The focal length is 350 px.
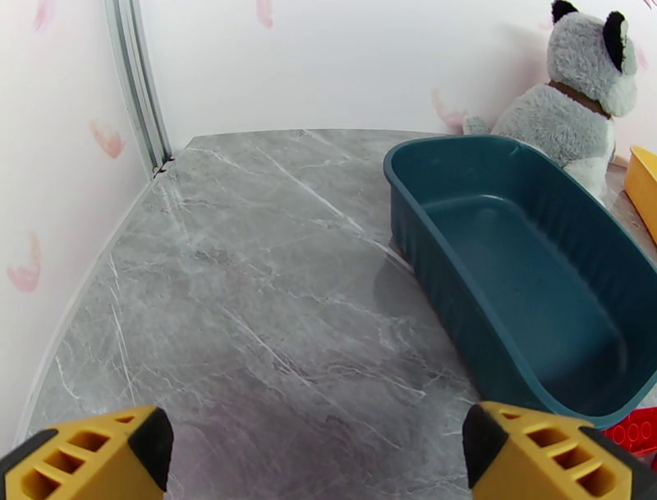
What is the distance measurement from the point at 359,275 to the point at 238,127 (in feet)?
0.993

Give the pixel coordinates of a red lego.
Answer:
[636, 428]

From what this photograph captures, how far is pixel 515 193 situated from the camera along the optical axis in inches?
11.07

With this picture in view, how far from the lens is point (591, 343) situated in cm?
18.1

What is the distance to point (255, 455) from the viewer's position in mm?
160

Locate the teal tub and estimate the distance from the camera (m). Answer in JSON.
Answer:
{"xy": [525, 313], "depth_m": 0.207}

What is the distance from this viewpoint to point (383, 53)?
352 millimetres

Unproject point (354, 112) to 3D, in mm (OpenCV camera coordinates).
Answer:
(45, -185, 412)

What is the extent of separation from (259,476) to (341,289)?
0.136 m

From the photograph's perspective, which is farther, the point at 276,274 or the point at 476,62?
the point at 476,62

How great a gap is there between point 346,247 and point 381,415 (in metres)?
0.136

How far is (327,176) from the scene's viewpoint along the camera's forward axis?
1.129 feet

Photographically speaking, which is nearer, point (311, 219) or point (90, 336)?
point (90, 336)

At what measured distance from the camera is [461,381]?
0.602ft

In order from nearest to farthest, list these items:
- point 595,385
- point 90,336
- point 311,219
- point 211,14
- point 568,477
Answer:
point 568,477 < point 595,385 < point 90,336 < point 311,219 < point 211,14

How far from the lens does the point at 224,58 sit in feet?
1.213

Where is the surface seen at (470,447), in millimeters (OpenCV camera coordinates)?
(46, 57, 84)

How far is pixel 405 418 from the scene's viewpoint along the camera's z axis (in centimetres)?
17.1

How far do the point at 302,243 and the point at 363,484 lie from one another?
184 mm
